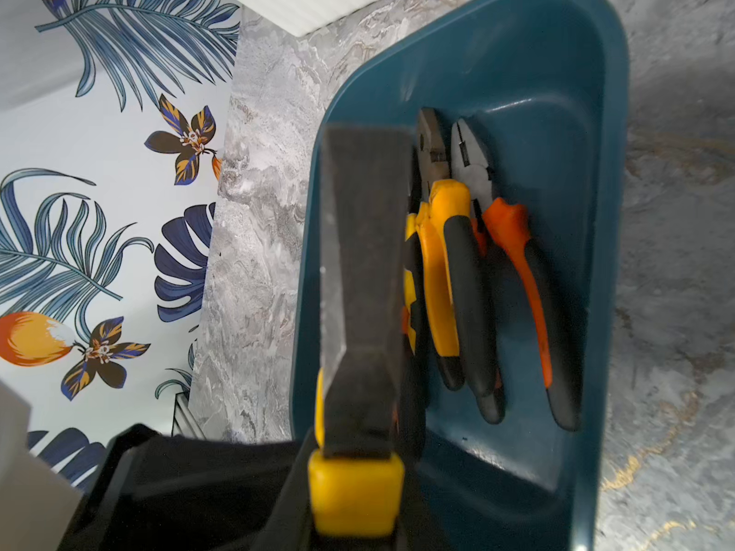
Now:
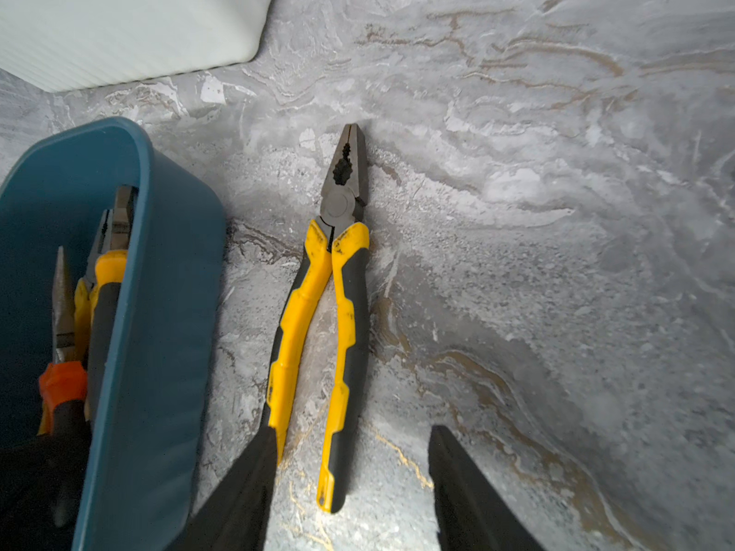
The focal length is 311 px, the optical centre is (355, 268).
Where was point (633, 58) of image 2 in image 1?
out of view
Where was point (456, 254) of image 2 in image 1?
out of view
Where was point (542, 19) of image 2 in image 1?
out of view
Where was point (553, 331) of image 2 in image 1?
out of view
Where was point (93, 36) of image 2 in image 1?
out of view
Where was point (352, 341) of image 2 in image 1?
out of view
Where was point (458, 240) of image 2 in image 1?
out of view
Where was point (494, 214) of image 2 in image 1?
out of view
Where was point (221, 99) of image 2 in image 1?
out of view
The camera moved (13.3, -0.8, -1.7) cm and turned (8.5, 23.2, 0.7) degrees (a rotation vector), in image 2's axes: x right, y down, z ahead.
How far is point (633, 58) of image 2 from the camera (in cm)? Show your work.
Same point in image 1: out of view, so can't triangulate
Depth ≈ 13.5 cm
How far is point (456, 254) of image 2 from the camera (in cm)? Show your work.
Same point in image 1: out of view, so can't triangulate
Depth ≈ 14.8 cm
